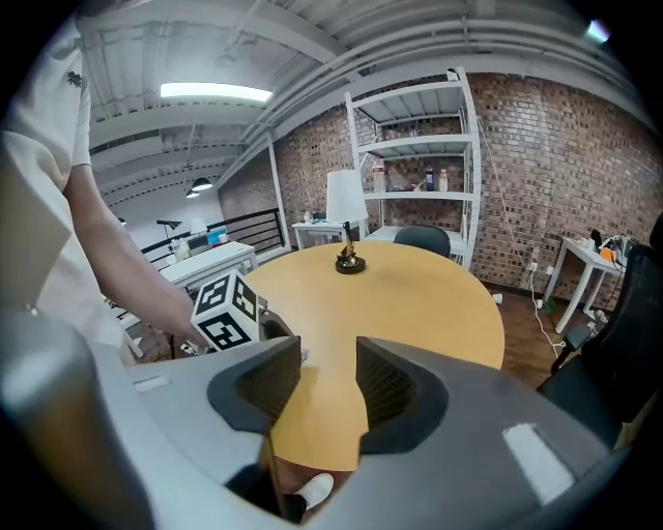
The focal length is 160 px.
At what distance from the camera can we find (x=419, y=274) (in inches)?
21.23

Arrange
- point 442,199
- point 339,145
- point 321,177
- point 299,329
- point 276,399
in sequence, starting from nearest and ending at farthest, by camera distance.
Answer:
point 276,399 < point 299,329 < point 442,199 < point 339,145 < point 321,177

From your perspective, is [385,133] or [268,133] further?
[268,133]

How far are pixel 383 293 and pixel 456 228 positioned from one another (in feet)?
5.317

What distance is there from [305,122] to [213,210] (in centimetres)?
518.7

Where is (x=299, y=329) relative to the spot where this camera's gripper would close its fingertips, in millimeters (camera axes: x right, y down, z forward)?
(-75, 119, 273)

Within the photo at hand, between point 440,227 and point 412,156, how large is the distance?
84.7 centimetres

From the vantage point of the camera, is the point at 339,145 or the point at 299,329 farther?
the point at 339,145

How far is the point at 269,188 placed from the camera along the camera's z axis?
10.686ft

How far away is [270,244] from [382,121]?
10.625ft

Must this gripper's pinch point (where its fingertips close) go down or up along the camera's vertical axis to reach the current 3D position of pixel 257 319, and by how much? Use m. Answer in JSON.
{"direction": "down", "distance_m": 0.025}

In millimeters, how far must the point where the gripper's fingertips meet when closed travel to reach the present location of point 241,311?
119

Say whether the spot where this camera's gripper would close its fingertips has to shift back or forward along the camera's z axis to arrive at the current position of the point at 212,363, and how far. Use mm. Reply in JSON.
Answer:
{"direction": "back", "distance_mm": 49}

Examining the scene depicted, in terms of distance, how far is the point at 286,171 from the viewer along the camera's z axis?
2743 millimetres

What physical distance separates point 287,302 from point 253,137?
3.709 metres

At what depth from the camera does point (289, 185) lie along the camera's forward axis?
2.834 m

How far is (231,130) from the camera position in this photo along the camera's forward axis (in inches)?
93.43

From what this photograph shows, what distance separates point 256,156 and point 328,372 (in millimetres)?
4421

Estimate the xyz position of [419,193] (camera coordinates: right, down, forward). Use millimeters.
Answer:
(677, -544, 1068)

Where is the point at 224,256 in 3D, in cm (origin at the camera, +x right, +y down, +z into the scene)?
(-84.5, -5.2, 108.9)

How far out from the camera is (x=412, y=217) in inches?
67.98

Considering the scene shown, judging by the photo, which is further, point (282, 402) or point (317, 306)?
point (317, 306)

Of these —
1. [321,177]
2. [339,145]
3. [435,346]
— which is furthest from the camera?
[321,177]

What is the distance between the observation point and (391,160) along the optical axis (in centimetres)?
160.6

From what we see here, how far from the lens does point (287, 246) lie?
3.491 meters

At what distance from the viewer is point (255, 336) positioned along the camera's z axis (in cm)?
17.2

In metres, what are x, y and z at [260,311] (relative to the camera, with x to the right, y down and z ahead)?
(-0.113, 0.077, 0.230)
